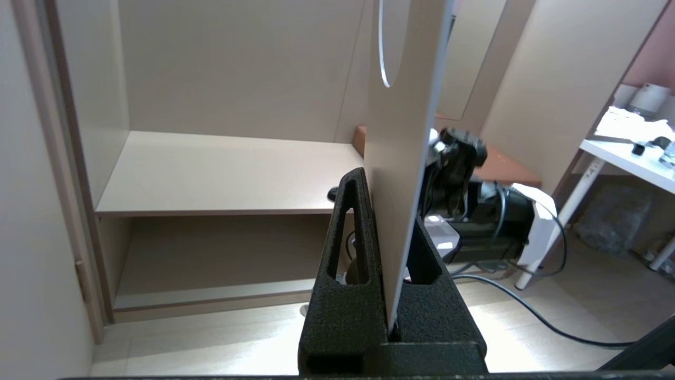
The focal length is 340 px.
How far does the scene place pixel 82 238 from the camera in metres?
0.753

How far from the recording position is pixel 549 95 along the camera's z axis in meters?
1.248

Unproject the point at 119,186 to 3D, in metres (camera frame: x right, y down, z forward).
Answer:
(-0.541, -0.022, 0.861)

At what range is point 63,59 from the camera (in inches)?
23.59

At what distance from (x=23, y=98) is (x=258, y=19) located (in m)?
0.661

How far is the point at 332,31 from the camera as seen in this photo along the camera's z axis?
1.101 metres

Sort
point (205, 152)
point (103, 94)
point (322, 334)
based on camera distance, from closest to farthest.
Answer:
point (322, 334) < point (103, 94) < point (205, 152)

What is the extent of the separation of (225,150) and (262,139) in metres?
0.158

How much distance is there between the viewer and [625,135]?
122.7 cm

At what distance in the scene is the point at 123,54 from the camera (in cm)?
96.9

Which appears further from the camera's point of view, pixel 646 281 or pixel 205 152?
pixel 646 281

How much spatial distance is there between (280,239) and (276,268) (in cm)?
14.5

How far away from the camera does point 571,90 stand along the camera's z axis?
3.865 ft

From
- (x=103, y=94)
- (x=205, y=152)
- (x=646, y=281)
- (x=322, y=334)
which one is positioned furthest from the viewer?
(x=646, y=281)

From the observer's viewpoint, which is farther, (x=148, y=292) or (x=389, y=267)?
(x=148, y=292)

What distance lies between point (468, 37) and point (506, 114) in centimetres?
35.0

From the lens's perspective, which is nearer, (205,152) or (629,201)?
(205,152)

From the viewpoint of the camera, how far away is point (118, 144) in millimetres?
959

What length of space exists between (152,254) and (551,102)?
1.467 meters

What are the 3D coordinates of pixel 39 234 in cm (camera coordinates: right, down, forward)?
(-50.4, 6.6, 58.5)

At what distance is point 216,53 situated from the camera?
103.6cm

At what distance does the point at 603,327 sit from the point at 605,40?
102.2 centimetres

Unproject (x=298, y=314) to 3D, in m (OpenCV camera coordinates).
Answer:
(-0.120, 0.382, 1.106)
